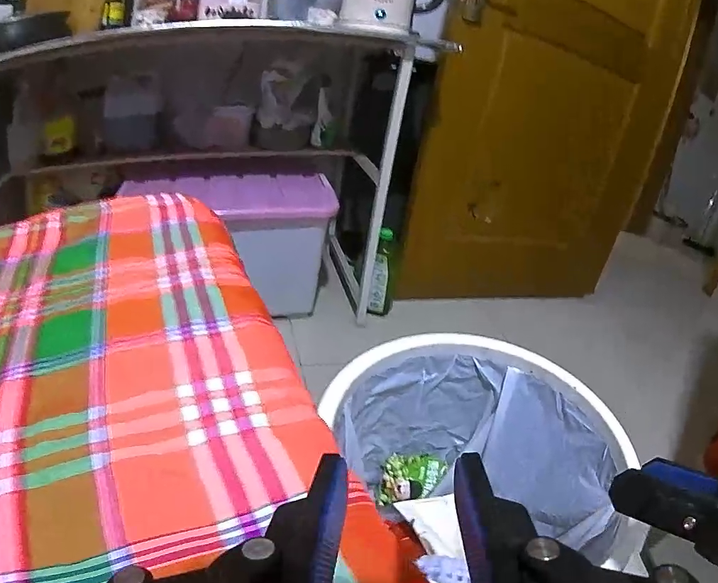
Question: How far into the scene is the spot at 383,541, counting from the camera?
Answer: About 166 mm.

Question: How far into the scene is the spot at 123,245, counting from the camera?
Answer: About 342 mm.

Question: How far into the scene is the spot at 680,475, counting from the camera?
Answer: About 146 mm.

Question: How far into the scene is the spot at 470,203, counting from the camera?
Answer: About 1152 mm.

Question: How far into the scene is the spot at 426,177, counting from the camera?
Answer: About 1076 mm.

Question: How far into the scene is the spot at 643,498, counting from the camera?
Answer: About 126 mm.

